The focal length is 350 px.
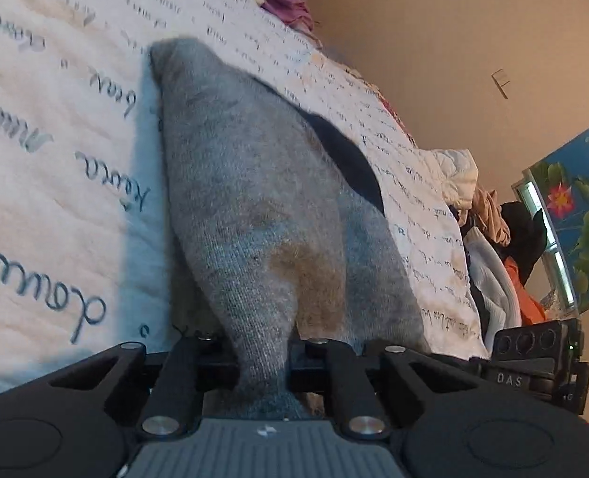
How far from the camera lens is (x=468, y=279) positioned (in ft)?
2.268

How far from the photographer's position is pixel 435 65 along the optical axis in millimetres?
1789

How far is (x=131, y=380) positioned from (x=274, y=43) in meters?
0.529

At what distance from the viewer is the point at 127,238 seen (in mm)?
136

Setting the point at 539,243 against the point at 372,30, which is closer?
the point at 539,243

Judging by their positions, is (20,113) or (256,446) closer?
(256,446)

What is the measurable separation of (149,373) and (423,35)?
2.226m

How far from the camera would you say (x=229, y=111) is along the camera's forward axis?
16.1 cm

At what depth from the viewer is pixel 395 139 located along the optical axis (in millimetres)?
706

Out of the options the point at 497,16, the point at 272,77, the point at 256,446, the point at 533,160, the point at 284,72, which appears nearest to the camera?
the point at 256,446

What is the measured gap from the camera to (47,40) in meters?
0.141

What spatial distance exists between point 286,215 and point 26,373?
10.9 centimetres

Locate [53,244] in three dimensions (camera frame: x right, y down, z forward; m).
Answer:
(-0.087, 0.002, 0.107)

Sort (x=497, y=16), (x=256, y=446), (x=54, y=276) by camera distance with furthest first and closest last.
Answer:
(x=497, y=16) > (x=54, y=276) > (x=256, y=446)

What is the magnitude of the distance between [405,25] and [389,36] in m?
0.125

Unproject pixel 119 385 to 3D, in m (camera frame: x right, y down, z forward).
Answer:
(-0.040, 0.034, 0.069)

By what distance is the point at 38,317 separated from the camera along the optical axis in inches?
3.58

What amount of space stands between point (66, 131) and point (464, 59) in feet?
7.209

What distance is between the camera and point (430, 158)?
0.897m

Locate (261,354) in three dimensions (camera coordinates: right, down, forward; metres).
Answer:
(-0.009, 0.034, 0.099)

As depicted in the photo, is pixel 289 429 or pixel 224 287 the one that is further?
pixel 224 287

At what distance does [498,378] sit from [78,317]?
0.217 metres

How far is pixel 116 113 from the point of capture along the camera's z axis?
0.527ft
